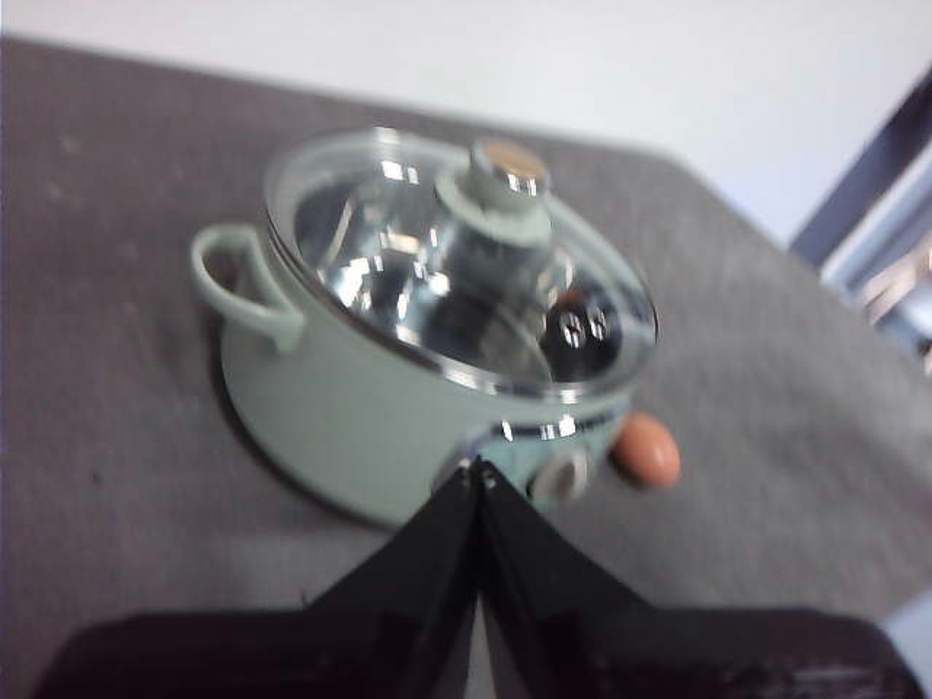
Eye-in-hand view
Relative to the end effector, the brown-orange egg seen at (645, 450) falls on the right.
